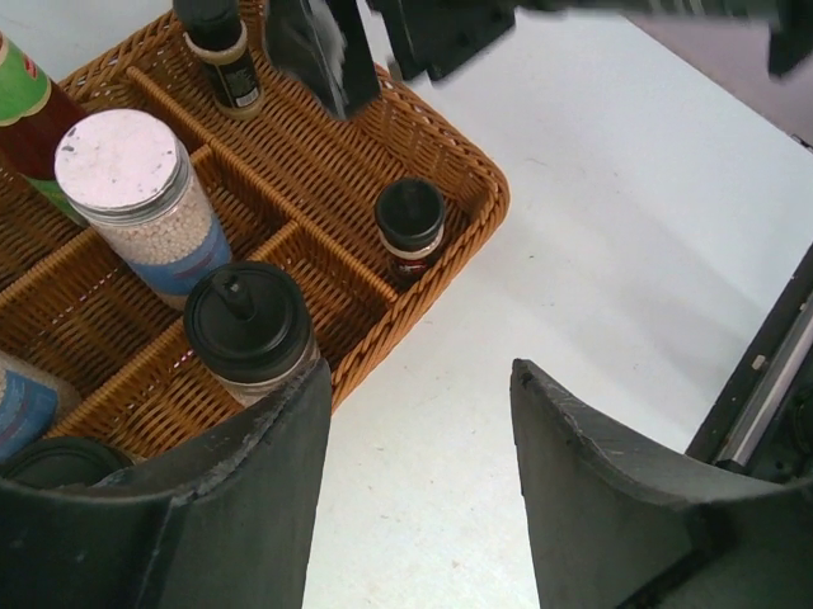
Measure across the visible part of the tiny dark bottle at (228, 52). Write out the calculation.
Actual size: about 3.5 cm
Opposite edges: (200, 63), (247, 46)
Apparent size = sqrt((247 - 200)^2 + (63 - 46)^2) = 50 px
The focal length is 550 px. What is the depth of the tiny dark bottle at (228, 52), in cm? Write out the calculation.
Depth = focal length * actual size / apparent size = 550 * 3.5 / 50 = 38.5 cm
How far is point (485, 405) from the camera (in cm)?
40.1
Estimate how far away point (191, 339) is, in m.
0.273
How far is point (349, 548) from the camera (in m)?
0.358
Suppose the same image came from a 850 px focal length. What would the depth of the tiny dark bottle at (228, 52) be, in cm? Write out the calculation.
Depth = focal length * actual size / apparent size = 850 * 3.5 / 50 = 59.5 cm
